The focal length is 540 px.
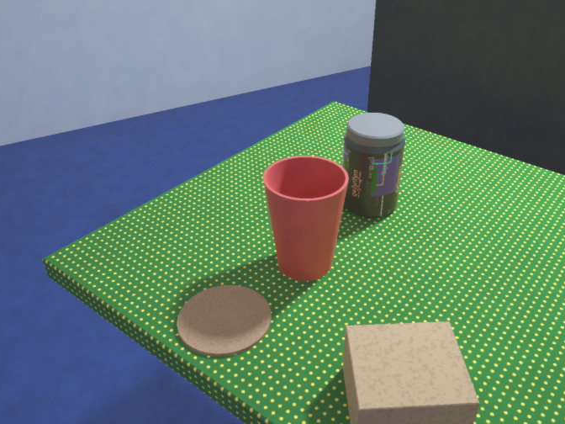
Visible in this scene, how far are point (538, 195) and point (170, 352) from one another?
51.9 centimetres

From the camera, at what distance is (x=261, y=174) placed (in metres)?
0.771

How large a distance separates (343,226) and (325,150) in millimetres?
197

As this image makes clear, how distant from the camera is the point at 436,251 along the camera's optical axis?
2.048 feet

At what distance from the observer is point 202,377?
49.3 centimetres

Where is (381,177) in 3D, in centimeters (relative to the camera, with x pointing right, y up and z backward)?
(11.8, 4.1, -64.0)

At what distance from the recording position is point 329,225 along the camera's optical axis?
0.542 meters

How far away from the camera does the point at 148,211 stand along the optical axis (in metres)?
0.701

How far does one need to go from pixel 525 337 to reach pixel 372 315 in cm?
14.9

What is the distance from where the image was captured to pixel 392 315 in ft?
1.781

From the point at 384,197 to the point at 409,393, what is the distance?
0.301 m

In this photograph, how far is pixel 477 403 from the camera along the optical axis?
0.393m

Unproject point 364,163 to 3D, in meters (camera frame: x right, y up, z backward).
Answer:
(0.096, 0.057, -0.632)

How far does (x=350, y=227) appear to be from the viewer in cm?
66.5

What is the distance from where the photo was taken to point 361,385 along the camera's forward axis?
1.341ft

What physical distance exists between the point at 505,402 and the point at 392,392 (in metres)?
0.125

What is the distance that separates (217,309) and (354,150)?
0.241 metres

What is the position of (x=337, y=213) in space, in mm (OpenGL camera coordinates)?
(55, -1, -542)
